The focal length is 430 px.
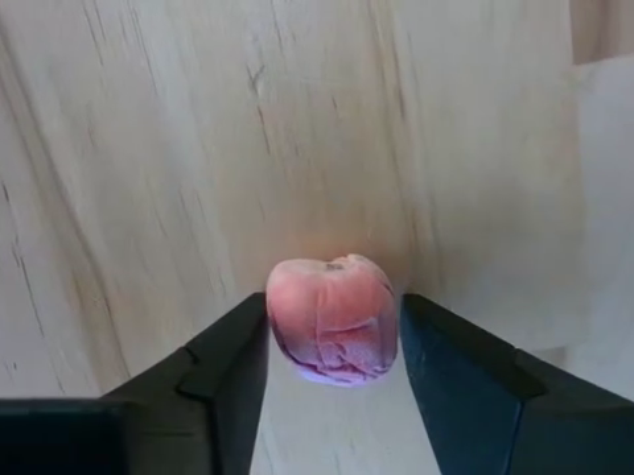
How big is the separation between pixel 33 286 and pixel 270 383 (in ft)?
0.225

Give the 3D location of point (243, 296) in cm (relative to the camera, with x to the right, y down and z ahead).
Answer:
(-2.0, 1.6, 11.4)

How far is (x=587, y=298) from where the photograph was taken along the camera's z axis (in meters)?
0.118

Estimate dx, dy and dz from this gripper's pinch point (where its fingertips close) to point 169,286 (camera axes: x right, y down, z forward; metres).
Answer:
(-0.046, -0.007, 0.003)

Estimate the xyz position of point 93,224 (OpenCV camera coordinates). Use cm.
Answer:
(-5.7, -0.3, 10.6)

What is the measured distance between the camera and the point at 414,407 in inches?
4.88

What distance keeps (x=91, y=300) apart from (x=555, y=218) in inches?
4.86

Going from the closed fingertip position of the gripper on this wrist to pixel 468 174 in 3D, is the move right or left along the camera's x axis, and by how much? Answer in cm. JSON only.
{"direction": "right", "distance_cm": 3.1}

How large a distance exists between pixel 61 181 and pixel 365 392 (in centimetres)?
9.8

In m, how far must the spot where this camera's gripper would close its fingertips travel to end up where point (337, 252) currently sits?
0.016

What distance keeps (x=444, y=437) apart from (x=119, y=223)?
8.9 centimetres

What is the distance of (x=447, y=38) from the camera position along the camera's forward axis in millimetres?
100

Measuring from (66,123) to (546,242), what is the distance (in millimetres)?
124

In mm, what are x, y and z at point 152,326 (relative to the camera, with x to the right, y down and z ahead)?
(-45, 24, 114)

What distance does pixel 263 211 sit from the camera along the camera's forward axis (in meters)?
0.108

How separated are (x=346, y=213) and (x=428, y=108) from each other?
0.032m

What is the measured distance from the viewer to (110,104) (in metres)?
0.100

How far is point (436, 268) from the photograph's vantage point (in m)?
0.114

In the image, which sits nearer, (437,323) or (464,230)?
(437,323)

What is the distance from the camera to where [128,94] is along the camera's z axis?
100 millimetres

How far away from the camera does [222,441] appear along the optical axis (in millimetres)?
63

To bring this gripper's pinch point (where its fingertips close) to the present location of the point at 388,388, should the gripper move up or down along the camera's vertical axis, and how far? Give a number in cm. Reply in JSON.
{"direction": "down", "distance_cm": 2.3}

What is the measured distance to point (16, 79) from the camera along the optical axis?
0.097m

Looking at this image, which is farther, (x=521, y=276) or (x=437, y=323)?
(x=521, y=276)
